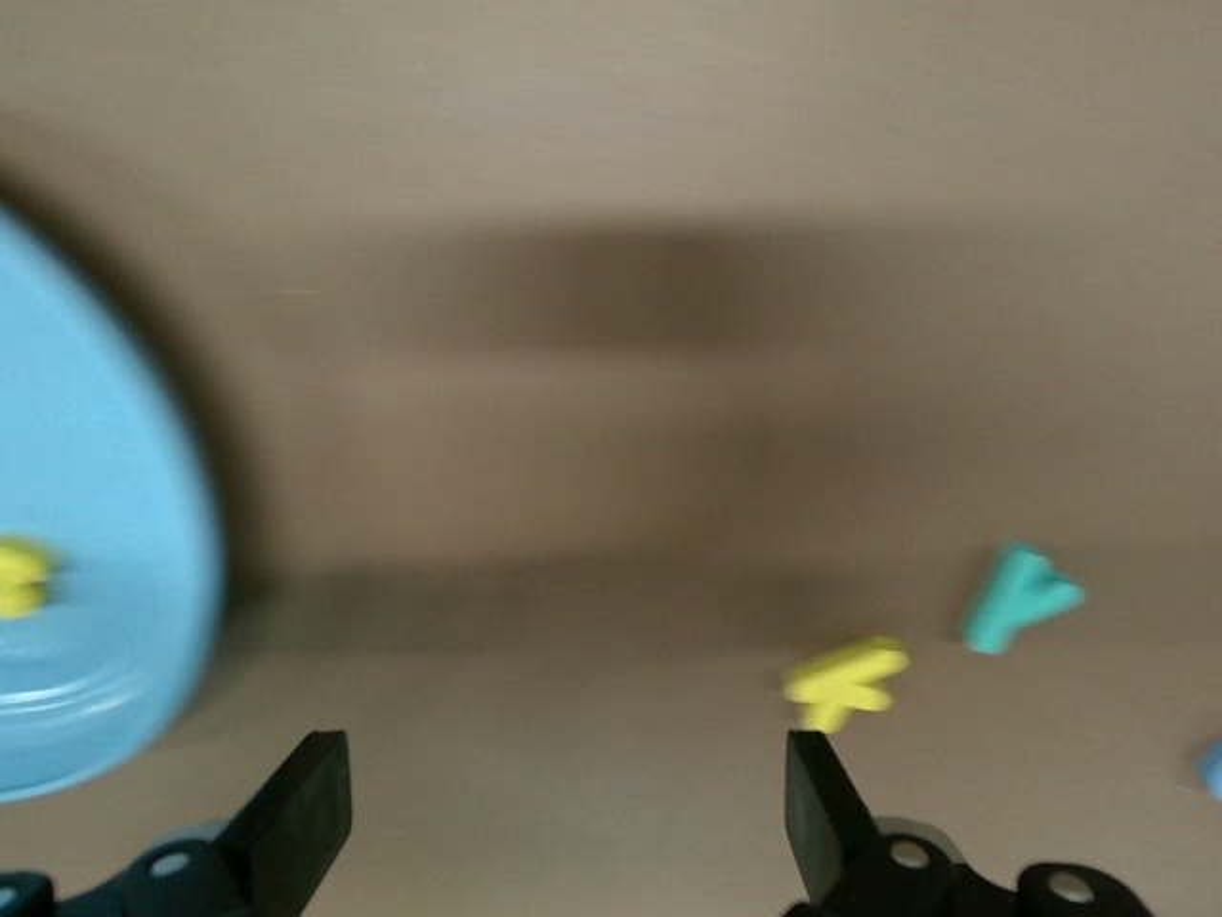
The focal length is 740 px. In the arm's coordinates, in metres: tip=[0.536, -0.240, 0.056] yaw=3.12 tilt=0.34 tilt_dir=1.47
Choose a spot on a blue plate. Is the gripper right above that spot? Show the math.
Blue plate: at (104, 482)
Going straight down, the gripper lands at: (586, 588)
Offset right in the picture ≈ -0.130 m
Offset up in the picture ≈ 0.041 m
Picture right, in the arm's axes = (cos(yaw), sin(yaw)) = (cos(3.12), sin(3.12)) = (-1.000, 0.022)
Picture up, in the arm's axes = (-sin(yaw), cos(yaw)) = (-0.022, -1.000)
Move = offset right × picture right + offset up × picture up = -0.130 × (-1.000, 0.022) + 0.041 × (-0.022, -1.000) = (0.129, -0.044) m
Target = tip + move = (0.536, -0.240) + (0.129, -0.044) = (0.665, -0.284) m
Length of the move = √(0.129² + (-0.044)²) = 0.136 m
Lined up (within 0.02 m)? 0.136 ≥ 0.02, so no
